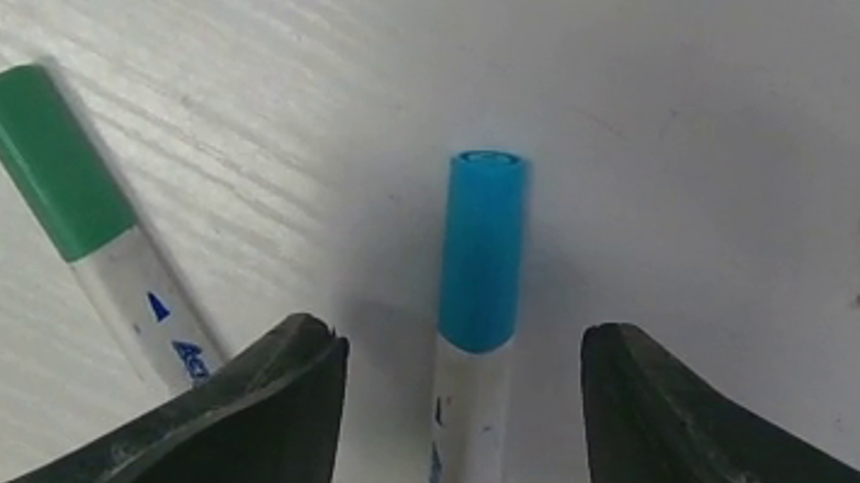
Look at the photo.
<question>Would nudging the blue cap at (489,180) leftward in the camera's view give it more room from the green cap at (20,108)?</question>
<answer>No</answer>
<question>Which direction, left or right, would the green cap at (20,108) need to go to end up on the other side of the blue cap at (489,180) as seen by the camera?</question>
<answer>Right</answer>
